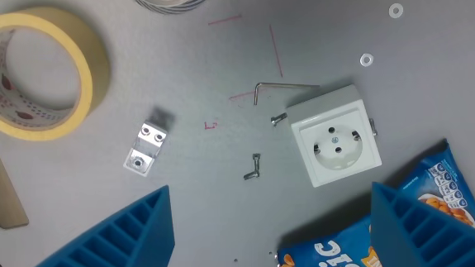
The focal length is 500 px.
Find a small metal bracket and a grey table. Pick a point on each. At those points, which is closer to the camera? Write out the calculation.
Small metal bracket: at (147, 147), depth ≈ 43.6 cm
Grey table: at (206, 230), depth ≈ 49.9 cm
Comparison: 43.6 < 49.9
Answer: small metal bracket
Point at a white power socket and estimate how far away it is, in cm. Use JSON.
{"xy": [335, 144], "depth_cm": 42.9}
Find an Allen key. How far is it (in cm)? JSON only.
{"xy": [285, 85], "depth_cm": 43.9}
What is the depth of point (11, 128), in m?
0.407
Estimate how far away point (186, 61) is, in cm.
42.9
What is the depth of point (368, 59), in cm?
43.2
